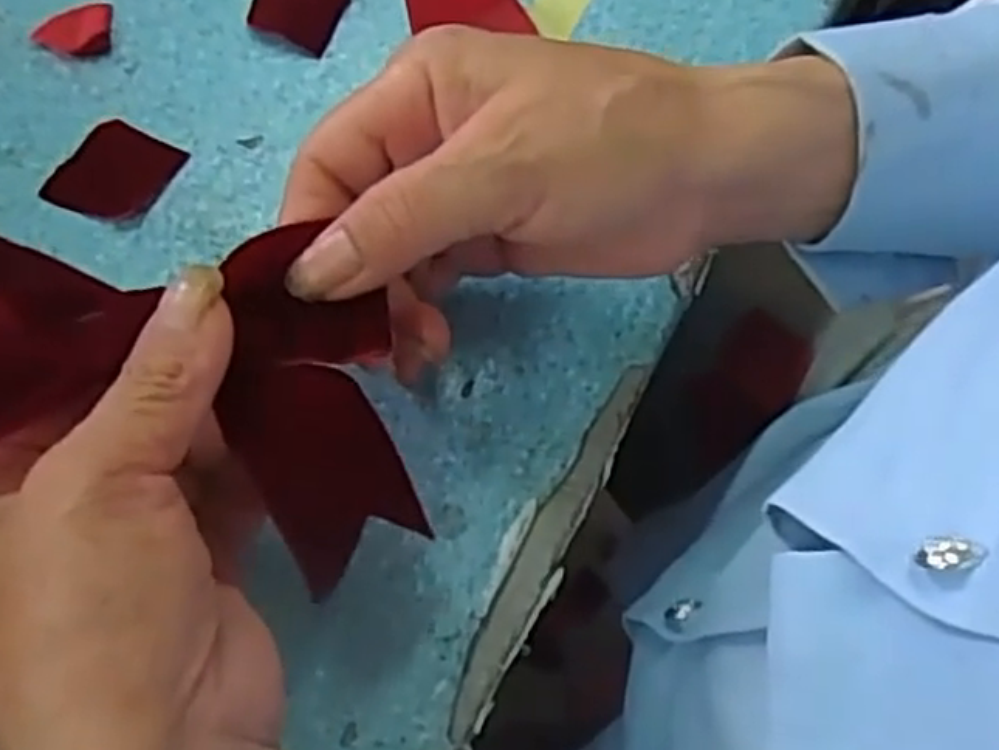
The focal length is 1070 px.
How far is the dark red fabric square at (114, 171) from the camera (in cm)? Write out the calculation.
Endpoints: (41, 199), (188, 155)
Actual size ≈ 5.0 cm
Size in pixels = √((188 − 41)² + (199 − 155)²) = 153 px
Distance from the camera = focal length × actual size ÷ size in pixels = 1070 × 5.0 ÷ 153 = 35.0 cm
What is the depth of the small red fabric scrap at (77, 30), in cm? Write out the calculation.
Endpoints: (33, 32), (112, 31)
Actual size ≈ 2.7 cm
Size in pixels = √((112 − 33)² + (32 − 31)²) = 79 px
Distance from the camera = focal length × actual size ÷ size in pixels = 1070 × 2.7 ÷ 79 = 36.6 cm
